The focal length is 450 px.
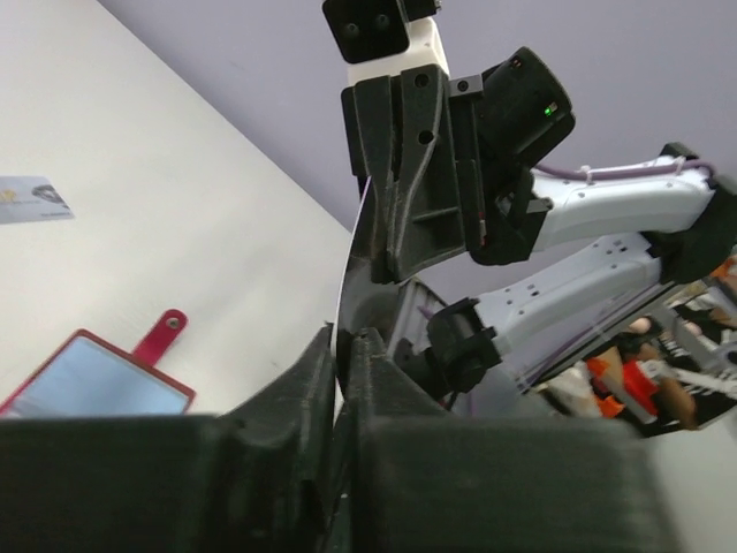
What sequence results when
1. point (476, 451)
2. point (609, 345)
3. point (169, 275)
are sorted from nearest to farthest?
point (476, 451) < point (169, 275) < point (609, 345)

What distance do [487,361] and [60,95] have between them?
58.7 centimetres

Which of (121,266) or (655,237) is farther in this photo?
(655,237)

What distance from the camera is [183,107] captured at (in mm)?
701

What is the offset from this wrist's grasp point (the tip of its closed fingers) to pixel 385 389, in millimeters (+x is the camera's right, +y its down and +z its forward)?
(9, 3, -58)

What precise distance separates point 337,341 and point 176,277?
0.381m

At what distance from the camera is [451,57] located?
2.149 ft

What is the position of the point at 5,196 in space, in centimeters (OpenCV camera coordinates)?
(-31.6, -7.4, 38.5)

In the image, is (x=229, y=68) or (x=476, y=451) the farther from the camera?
(x=229, y=68)

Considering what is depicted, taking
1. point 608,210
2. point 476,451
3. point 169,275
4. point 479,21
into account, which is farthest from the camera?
point 479,21

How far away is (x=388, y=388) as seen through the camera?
92 mm

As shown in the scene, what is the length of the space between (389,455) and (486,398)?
2.484 feet

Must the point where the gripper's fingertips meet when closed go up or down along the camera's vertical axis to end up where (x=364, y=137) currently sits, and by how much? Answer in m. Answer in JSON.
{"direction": "up", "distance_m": 0.095}

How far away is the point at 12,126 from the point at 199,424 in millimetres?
558

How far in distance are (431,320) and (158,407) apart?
32.3 centimetres

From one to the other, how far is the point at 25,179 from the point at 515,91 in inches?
16.98

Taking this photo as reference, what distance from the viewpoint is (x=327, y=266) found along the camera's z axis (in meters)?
0.681

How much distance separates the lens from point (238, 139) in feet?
2.488

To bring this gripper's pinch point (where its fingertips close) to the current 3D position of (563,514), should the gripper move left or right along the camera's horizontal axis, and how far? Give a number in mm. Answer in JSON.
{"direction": "right", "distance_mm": 19}

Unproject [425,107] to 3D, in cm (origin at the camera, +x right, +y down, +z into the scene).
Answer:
(2.8, -8.9, 23.0)

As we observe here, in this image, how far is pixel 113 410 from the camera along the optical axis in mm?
317

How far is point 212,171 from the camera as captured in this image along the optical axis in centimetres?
63.8

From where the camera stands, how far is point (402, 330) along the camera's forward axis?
2.317 ft

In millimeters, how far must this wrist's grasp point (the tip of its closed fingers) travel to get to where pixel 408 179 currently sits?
96

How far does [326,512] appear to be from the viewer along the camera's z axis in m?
0.074

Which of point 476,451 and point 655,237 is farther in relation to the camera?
point 655,237

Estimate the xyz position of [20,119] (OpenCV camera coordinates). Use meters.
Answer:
(-0.359, -0.166, 0.455)
